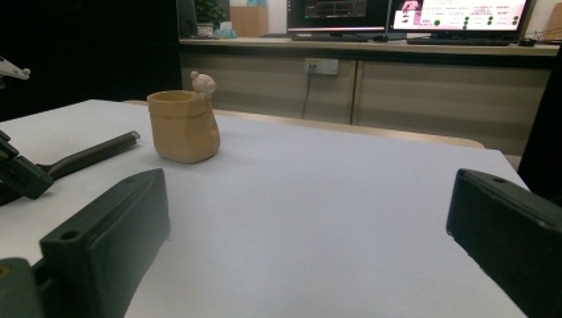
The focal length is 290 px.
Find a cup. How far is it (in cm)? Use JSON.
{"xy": [184, 129], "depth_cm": 33.8}
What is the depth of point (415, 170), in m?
0.339
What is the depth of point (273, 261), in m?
0.211
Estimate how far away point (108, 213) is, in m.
0.061
